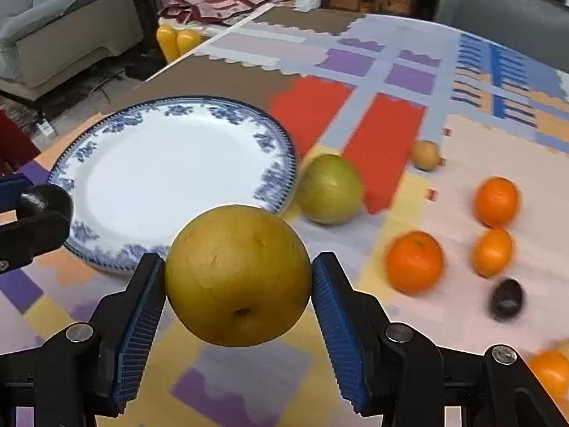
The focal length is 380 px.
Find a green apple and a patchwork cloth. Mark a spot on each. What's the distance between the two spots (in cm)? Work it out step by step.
Green apple: at (330, 189), depth ≈ 23.9 cm
Patchwork cloth: at (506, 132), depth ≈ 33.0 cm
Gap in the image plane ≈ 23.5 cm
Depth gap = 33.0 − 23.9 = 9.1 cm
Distance = √(gap in the image plane² + depth gap²) = √(23.5² + 9.1²) = 25.2 cm
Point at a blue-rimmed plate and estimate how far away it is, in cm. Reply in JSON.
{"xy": [87, 162], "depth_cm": 32.7}
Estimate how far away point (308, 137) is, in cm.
34.5
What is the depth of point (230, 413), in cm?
16.7
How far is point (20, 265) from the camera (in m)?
0.130
